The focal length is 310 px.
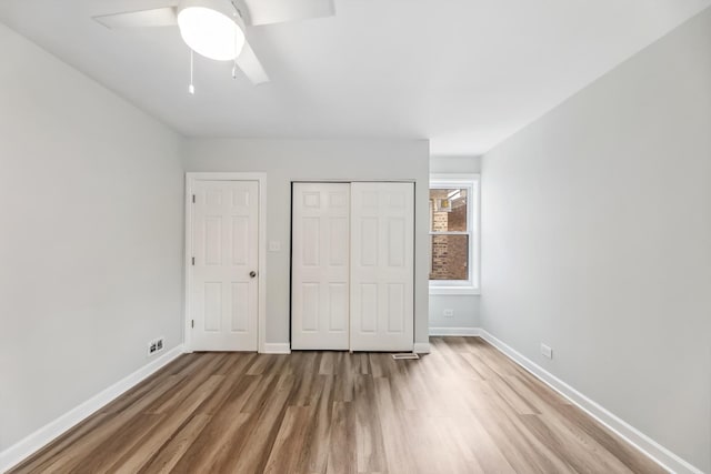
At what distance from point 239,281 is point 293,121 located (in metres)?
1.90

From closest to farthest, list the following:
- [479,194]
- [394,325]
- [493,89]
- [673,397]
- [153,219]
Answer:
[673,397]
[493,89]
[153,219]
[394,325]
[479,194]

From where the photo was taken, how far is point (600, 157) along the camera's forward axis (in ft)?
7.48

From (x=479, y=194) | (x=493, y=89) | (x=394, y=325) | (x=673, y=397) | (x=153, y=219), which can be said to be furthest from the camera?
(x=479, y=194)

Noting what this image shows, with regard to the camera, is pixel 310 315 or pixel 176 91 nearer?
pixel 176 91

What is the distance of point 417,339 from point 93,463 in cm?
291

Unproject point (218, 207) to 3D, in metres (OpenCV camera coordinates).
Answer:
(-1.60, -0.35, 3.60)

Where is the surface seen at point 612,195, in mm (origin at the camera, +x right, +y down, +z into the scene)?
(1804, -288, 2170)

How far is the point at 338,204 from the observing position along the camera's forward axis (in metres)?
3.68

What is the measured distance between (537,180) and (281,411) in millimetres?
3093

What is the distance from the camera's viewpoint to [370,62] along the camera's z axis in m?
2.06

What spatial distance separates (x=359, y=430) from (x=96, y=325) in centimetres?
212

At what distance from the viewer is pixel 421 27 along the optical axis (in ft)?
5.62

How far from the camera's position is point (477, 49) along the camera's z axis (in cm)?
191

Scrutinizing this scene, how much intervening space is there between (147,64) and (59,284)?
5.27 feet

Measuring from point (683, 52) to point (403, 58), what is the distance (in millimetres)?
1540

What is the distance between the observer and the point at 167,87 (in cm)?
242

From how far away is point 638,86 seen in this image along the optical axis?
197 cm

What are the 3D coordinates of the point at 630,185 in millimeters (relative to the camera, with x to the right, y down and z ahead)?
(1810, -336, 2037)

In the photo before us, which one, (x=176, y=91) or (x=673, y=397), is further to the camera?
(x=176, y=91)

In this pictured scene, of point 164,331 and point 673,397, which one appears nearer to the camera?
point 673,397

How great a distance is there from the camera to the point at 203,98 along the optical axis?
2604 mm

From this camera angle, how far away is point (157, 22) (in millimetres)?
1411
